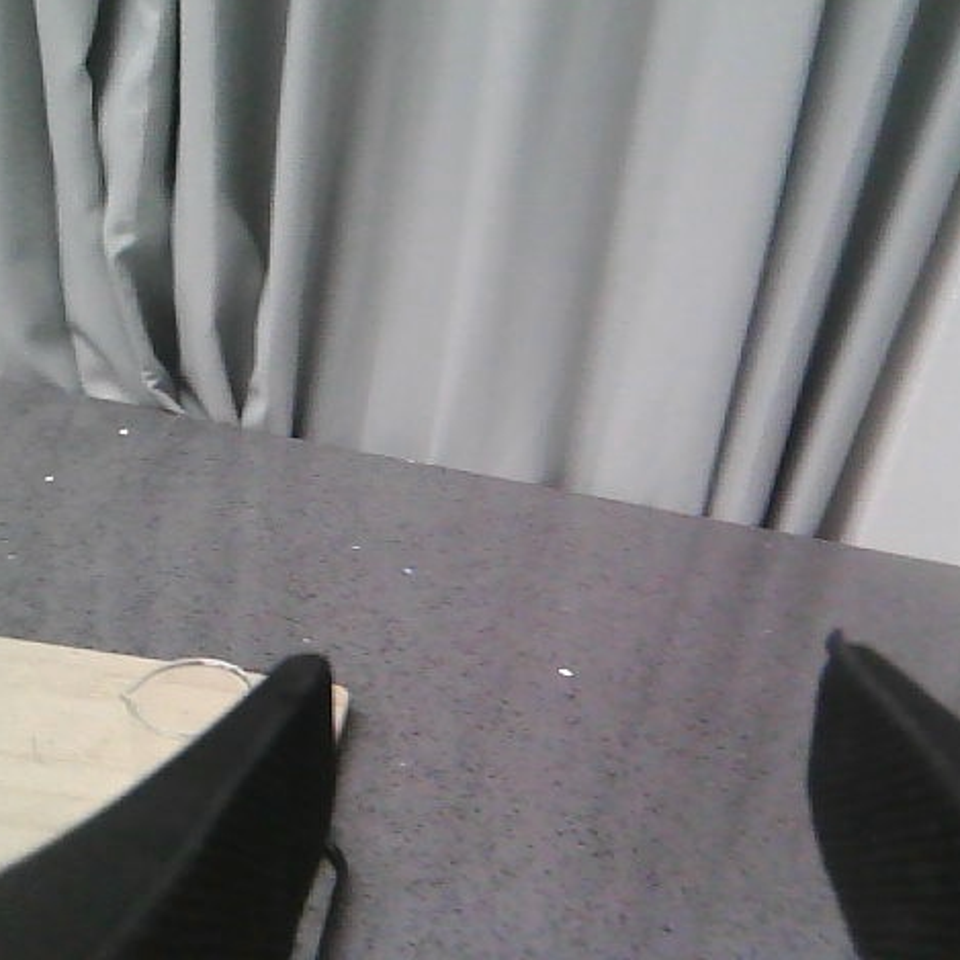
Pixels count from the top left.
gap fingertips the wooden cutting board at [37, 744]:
42.3 cm
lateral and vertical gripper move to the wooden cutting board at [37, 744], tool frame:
24.1 cm left, then 21.0 cm down
